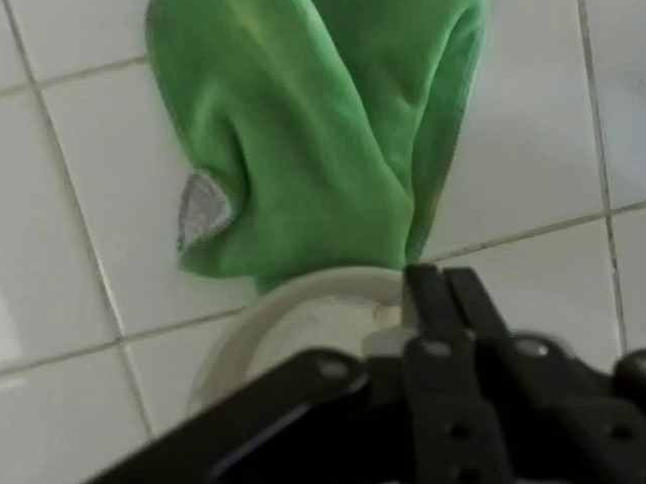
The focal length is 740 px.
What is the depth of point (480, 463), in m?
0.091
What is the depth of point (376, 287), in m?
0.295
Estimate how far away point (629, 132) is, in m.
0.324
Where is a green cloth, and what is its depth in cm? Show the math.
Position in the image: (318, 42)
Edge pixels: (172, 122), (471, 76)
Span in the image = √((471 − 172)² + (122 − 76)²) = 303 px
True span ≈ 12.0 cm
Distance = focal length × true span ÷ span in the image = 740 × 12.0 ÷ 303 = 29.3 cm
